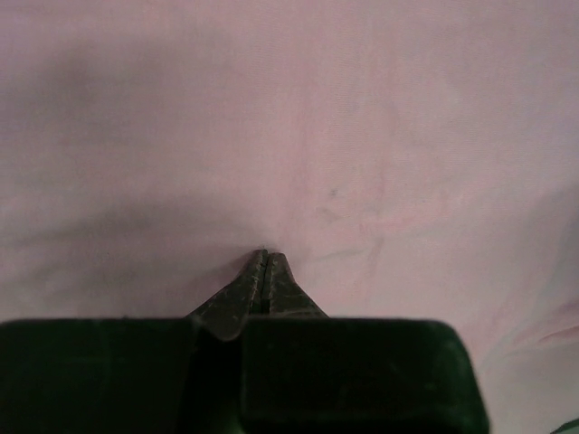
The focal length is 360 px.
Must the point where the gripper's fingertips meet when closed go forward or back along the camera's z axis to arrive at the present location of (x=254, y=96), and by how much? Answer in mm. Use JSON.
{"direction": "back", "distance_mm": 24}

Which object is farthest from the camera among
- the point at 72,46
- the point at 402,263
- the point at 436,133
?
the point at 402,263

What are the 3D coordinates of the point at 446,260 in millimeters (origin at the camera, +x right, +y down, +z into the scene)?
(83, 21, 180)

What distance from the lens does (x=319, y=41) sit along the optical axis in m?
0.124

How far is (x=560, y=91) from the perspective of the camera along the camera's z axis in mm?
159

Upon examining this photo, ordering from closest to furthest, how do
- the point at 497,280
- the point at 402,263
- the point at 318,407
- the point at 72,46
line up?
the point at 318,407 → the point at 72,46 → the point at 402,263 → the point at 497,280

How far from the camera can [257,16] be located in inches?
4.59

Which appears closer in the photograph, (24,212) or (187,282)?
(24,212)

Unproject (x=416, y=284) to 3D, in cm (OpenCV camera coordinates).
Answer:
(6.8, 3.3, 18.1)

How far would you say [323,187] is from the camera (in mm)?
146

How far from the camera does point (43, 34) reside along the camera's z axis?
0.104m

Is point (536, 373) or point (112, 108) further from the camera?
point (536, 373)

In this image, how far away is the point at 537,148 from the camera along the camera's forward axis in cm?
16.8

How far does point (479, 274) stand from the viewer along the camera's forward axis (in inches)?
7.48

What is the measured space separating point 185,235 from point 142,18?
75mm

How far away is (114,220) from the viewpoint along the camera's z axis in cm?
12.9

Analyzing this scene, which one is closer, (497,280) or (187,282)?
(187,282)

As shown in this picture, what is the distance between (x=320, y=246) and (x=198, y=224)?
5.4 centimetres

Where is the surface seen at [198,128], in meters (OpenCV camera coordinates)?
(-0.030, -0.032, 0.125)

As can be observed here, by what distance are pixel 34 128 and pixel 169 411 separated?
4.47 inches

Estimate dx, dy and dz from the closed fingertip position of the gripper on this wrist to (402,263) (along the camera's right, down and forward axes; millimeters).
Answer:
(64, 4, 23)

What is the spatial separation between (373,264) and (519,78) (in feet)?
0.337

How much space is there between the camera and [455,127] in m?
0.152

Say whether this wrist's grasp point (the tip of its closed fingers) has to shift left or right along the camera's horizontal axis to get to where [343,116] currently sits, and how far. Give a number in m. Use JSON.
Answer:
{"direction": "right", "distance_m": 0.029}

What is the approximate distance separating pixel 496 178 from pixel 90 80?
174mm

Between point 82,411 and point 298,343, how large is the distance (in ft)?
0.063

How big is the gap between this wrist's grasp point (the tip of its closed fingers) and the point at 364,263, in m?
0.047
